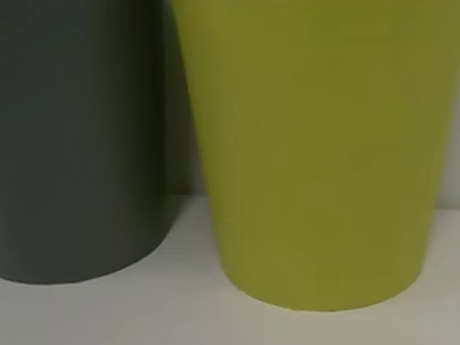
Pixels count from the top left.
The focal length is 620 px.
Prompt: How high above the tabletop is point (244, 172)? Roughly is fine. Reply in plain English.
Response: Relative to the tabletop, the height of point (244, 172) is 99 millimeters.

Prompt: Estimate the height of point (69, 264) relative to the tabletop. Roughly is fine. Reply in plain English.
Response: Relative to the tabletop, the height of point (69, 264) is 17 millimeters.

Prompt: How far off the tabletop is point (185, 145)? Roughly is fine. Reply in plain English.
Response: Relative to the tabletop, the height of point (185, 145) is 51 millimeters.

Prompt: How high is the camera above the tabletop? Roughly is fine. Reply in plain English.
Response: The camera is 247 millimeters above the tabletop.

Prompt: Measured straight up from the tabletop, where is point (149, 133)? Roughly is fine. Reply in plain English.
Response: Measured up from the tabletop, point (149, 133) is at 100 millimeters.

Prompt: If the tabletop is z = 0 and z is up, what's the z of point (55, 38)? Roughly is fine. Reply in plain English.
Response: Point (55, 38) is 182 millimeters above the tabletop.

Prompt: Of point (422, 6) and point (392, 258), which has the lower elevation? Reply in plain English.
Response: Of point (422, 6) and point (392, 258), point (392, 258) is lower.

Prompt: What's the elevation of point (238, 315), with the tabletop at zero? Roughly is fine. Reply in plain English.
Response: Relative to the tabletop, the height of point (238, 315) is 0 millimeters.

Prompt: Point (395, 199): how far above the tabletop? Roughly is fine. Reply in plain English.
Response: Relative to the tabletop, the height of point (395, 199) is 80 millimeters.

